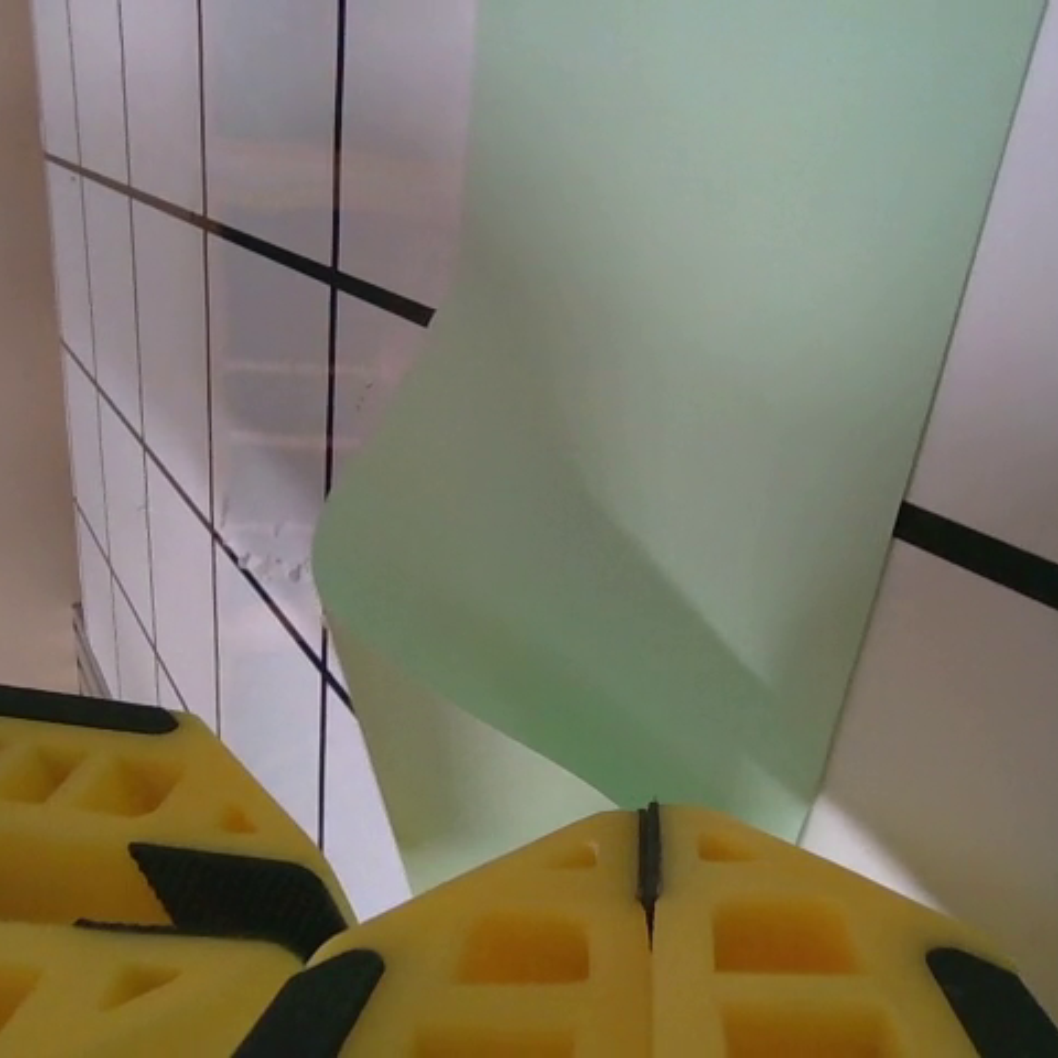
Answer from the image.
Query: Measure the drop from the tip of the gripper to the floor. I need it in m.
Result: 0.022 meters
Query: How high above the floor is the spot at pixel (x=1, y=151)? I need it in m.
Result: 0.016 meters
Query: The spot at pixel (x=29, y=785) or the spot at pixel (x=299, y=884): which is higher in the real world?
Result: the spot at pixel (x=29, y=785)
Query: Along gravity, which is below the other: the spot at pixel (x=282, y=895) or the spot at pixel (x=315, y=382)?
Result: the spot at pixel (x=315, y=382)
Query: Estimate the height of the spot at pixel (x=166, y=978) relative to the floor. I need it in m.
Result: 0.065 meters
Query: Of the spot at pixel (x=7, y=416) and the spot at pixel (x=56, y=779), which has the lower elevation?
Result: the spot at pixel (x=7, y=416)
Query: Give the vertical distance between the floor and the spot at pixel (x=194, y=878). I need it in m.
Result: 0.059 meters
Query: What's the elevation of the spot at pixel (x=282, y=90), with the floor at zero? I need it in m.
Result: 0.000 meters
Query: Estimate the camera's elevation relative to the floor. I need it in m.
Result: 0.078 meters
